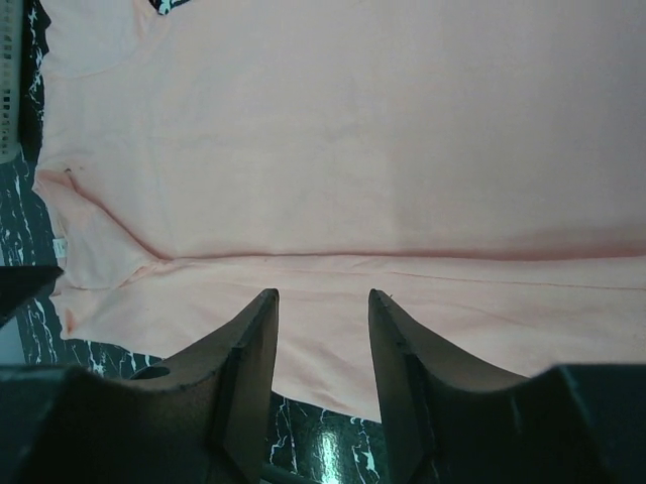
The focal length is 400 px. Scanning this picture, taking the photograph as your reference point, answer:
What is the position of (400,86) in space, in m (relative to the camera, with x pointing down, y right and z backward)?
(-0.099, 0.045, -0.244)

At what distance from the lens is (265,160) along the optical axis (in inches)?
12.24

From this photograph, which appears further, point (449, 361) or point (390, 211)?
point (390, 211)

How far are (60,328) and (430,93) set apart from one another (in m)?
0.607

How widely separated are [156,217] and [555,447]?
41.3cm

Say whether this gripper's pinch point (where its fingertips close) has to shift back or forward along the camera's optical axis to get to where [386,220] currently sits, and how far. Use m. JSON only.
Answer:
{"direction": "forward", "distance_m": 0.116}

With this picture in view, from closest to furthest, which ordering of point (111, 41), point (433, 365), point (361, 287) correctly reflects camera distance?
1. point (433, 365)
2. point (361, 287)
3. point (111, 41)

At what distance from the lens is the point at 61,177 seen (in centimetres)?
47.9

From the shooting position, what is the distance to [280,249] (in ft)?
1.044

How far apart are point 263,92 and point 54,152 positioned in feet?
1.118

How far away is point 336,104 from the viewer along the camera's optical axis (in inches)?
10.61

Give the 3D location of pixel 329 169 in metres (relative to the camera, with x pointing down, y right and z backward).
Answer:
(-0.054, 0.002, -0.281)

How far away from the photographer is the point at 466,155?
0.230 meters

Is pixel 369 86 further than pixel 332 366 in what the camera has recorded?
No

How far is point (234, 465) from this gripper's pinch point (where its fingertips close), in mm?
76

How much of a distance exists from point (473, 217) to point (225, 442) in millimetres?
200

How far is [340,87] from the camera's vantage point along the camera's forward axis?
266 millimetres

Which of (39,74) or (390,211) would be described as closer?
(390,211)

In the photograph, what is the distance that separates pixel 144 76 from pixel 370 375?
0.341 meters

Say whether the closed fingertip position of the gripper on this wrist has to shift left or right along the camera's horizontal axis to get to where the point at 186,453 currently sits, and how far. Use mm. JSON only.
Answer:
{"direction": "left", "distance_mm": 20}

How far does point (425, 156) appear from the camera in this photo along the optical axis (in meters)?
0.243

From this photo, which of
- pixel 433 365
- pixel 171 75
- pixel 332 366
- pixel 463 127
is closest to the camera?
pixel 433 365

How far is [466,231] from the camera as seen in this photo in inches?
9.35

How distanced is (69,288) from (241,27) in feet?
1.311

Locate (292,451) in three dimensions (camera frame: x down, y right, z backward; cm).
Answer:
(18.4, -3.1, -35.3)

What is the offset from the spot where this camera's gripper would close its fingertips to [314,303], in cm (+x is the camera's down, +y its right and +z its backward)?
(2.5, -0.8, -15.8)

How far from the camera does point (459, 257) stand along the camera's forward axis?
24.2 centimetres
